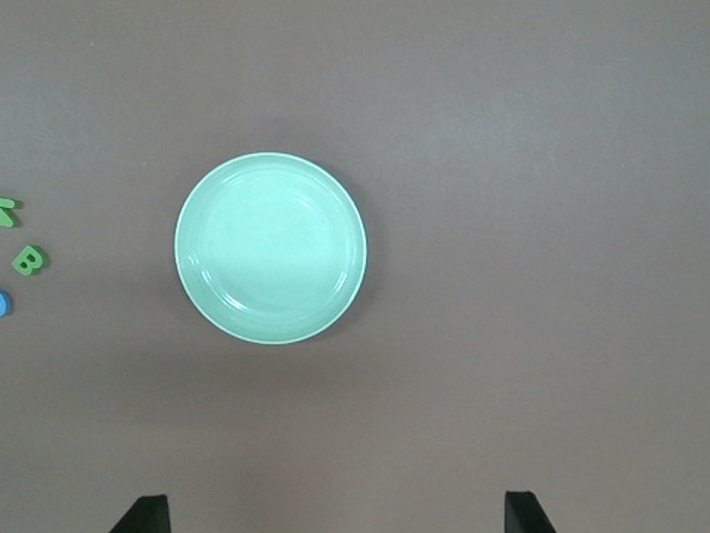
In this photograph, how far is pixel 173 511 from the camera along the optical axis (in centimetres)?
65.9

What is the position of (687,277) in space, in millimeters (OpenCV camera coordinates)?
(359, 12, 596)

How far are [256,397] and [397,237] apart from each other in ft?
0.783

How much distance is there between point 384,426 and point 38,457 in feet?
1.331

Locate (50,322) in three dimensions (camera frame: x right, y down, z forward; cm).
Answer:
(-34.0, 6.3, 63.8)

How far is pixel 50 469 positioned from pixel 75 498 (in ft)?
0.148

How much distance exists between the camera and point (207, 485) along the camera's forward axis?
25.71 inches

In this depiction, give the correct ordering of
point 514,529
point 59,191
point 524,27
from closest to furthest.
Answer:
point 514,529 < point 524,27 < point 59,191

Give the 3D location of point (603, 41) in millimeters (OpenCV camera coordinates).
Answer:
(252, -227, 573)

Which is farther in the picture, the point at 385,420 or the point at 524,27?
the point at 385,420

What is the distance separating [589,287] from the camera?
1.979ft

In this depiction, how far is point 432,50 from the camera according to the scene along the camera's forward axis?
0.583 metres

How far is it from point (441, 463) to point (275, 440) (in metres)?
0.192

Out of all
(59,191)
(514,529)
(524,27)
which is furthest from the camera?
(59,191)

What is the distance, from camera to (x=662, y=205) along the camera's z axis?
0.589 meters

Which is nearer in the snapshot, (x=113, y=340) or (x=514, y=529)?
(x=514, y=529)

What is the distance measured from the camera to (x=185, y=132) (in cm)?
60.6

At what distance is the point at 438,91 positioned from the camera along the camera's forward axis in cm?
58.7

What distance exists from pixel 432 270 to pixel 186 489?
384 mm

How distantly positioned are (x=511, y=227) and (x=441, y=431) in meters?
0.240

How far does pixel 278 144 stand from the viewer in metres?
0.602

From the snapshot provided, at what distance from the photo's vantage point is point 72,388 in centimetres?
64.7
